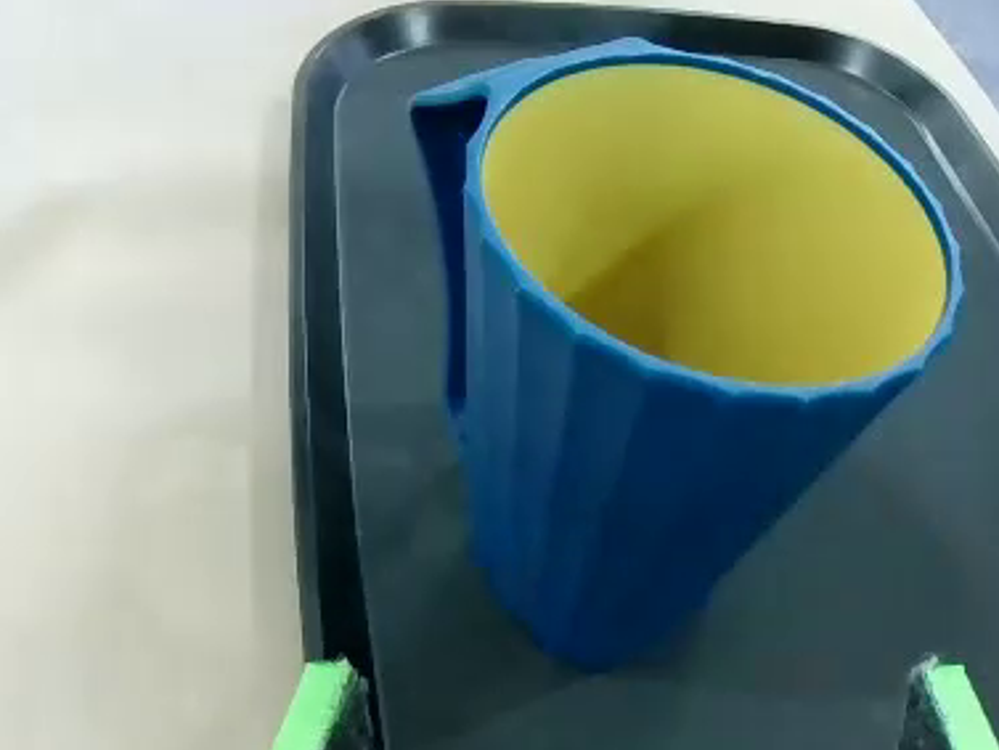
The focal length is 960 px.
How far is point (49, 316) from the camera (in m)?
0.25
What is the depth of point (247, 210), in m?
0.28
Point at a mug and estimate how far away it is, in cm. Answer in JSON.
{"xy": [682, 372], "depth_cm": 12.6}
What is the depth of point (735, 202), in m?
0.18
